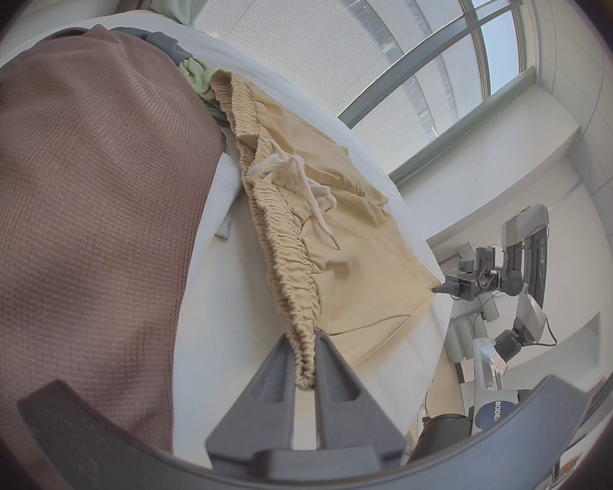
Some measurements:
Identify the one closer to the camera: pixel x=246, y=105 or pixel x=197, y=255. pixel x=197, y=255
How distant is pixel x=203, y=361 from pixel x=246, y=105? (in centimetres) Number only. 21.7
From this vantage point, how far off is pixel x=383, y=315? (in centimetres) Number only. 19.2
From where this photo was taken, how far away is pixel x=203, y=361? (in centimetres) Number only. 7.7
